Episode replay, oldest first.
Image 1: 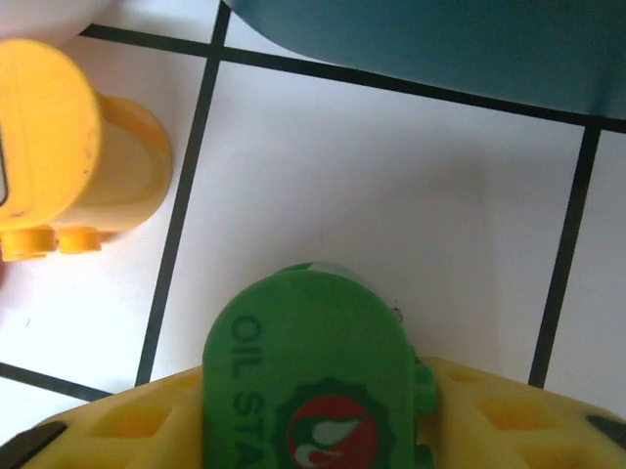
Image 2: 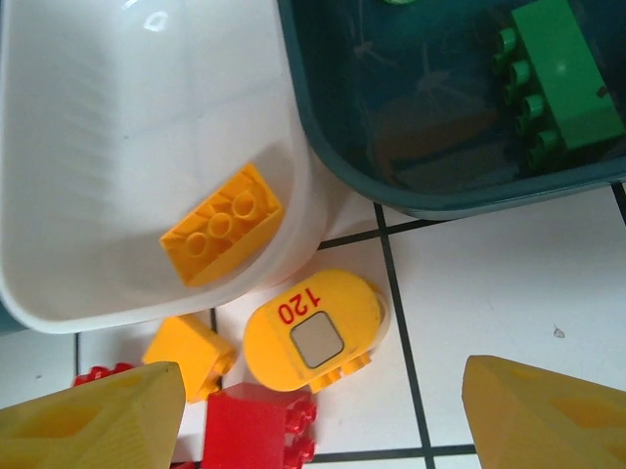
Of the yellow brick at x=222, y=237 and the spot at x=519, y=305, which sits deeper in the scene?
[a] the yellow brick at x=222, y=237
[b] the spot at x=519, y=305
[a]

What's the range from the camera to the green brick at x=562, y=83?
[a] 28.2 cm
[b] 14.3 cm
[b]

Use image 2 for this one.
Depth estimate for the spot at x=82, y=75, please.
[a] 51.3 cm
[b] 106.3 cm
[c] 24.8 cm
[c]

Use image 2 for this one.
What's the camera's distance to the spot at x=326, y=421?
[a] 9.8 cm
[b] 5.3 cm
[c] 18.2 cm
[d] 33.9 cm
[c]

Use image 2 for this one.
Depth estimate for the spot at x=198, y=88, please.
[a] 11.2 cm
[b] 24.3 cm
[b]

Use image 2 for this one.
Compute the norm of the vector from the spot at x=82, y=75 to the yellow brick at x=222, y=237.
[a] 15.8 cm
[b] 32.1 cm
[a]

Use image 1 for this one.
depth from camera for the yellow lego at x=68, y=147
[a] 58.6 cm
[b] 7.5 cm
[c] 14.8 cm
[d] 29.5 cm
[b]

